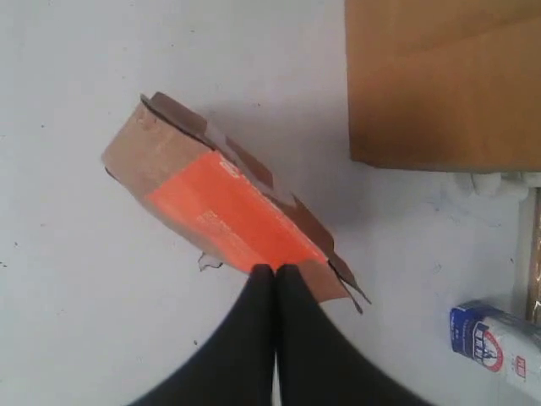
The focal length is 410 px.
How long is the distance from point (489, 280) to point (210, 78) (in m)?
0.342

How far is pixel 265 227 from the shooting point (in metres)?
0.181

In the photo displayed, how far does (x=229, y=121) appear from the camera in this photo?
336 millimetres

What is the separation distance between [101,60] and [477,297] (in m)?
0.409

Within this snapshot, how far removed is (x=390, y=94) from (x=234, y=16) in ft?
0.453

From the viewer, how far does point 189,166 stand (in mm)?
178

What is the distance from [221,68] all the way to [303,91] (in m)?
0.073

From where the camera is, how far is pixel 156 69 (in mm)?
316

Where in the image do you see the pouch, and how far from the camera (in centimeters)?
[229, 212], 18.6 centimeters

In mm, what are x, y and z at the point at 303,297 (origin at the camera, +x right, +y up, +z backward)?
(8, -26, -96)

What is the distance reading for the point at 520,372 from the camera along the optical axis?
1.087ft

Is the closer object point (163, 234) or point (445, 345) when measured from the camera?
point (163, 234)

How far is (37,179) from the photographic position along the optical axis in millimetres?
292

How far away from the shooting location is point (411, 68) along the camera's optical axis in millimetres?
283

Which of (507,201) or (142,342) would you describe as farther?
(507,201)

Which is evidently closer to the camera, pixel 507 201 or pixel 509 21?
pixel 509 21

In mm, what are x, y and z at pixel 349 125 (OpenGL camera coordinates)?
(71, 52, -371)

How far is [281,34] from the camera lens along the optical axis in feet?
1.142
